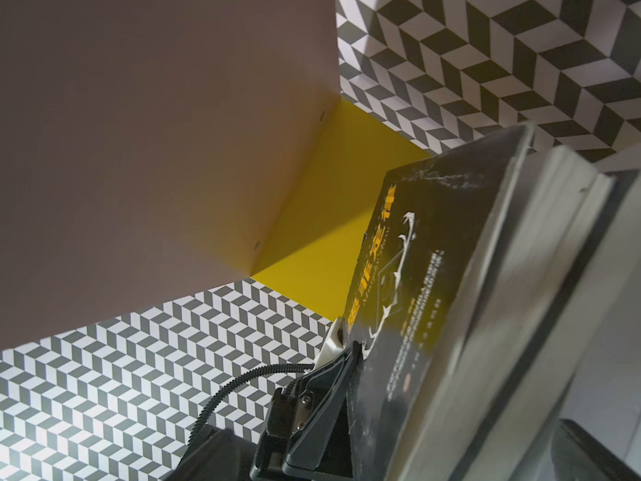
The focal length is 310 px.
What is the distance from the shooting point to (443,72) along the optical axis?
12.68 inches

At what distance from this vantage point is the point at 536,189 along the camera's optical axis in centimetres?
7.7

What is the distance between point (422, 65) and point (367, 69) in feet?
0.29

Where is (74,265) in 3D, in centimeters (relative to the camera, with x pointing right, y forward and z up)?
(-9.5, 13.3, -1.0)

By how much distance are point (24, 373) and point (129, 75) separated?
758 millimetres

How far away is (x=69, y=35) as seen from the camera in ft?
0.32

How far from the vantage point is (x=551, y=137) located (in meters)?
0.29

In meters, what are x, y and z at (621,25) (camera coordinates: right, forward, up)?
(0.199, 0.186, 0.133)

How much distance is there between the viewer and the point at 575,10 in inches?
7.78

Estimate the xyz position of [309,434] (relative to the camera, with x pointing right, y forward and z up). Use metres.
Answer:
(-0.005, 0.182, -0.109)

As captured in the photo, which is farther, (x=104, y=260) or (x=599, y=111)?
(x=599, y=111)

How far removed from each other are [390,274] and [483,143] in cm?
8.9

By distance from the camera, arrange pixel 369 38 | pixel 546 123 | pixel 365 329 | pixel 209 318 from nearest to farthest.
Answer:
1. pixel 365 329
2. pixel 546 123
3. pixel 369 38
4. pixel 209 318

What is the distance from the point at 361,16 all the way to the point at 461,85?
0.12 metres

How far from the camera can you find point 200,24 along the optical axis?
139 mm

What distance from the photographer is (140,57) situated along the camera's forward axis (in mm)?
121

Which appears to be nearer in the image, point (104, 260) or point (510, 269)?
point (510, 269)

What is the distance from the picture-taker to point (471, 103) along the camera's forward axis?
33.3 cm

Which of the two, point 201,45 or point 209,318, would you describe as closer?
point 201,45

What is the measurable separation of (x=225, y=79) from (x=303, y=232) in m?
0.20

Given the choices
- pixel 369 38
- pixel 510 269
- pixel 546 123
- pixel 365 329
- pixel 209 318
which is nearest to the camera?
pixel 510 269

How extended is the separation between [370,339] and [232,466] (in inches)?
3.96

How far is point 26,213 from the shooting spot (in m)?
0.11
